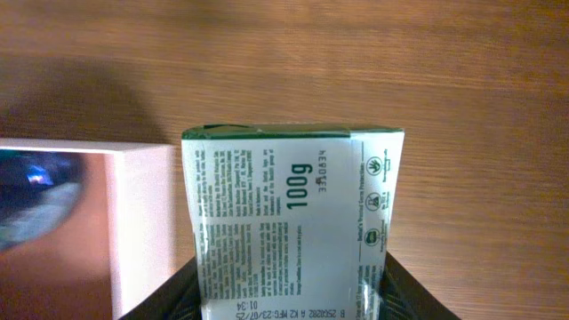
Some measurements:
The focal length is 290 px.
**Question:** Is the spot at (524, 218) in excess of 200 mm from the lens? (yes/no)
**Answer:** Yes.

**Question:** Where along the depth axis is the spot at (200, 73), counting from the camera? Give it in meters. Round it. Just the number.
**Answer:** 0.26

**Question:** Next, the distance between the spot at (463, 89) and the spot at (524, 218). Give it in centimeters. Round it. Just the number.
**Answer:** 14

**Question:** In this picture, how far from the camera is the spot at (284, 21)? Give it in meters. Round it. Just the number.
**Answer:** 0.25

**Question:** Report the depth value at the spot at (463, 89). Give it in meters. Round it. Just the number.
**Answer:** 0.26

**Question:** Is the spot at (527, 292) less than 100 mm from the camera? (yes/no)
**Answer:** No.

